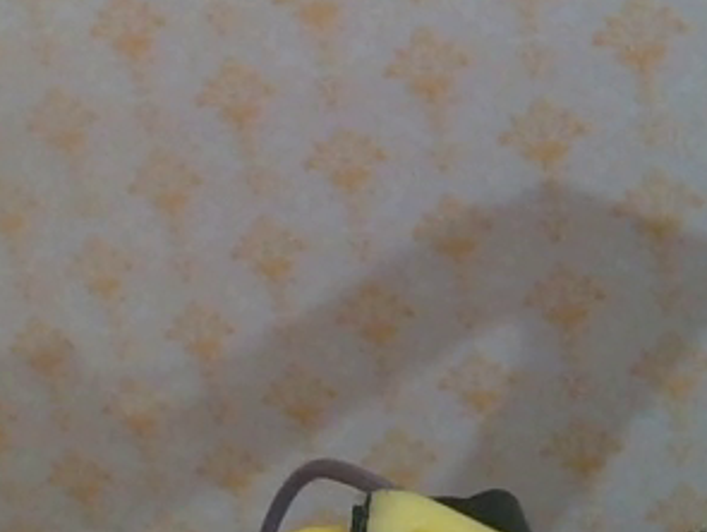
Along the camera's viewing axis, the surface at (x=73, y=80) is 702 mm out.
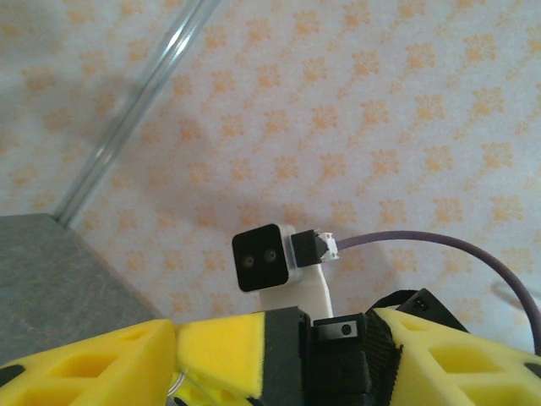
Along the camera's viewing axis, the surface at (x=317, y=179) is 653 mm out.
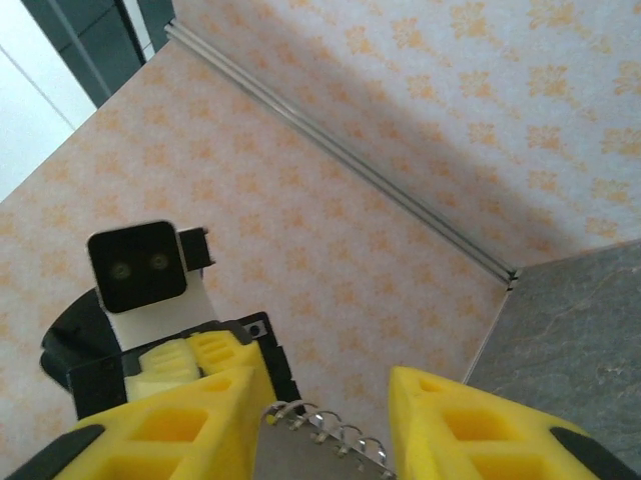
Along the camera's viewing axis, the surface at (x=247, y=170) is 851 mm out.
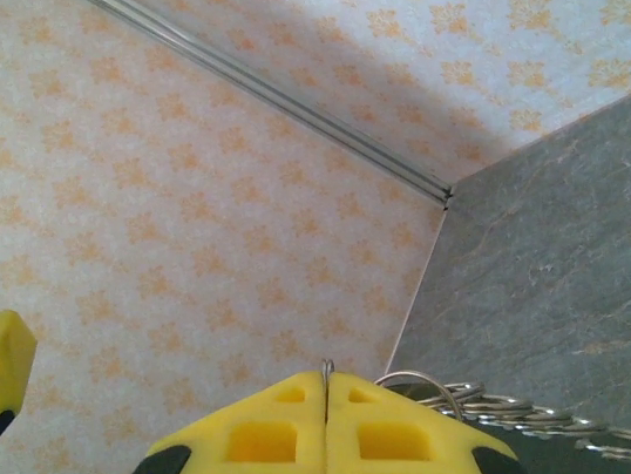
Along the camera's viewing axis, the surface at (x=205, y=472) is 60 mm out.
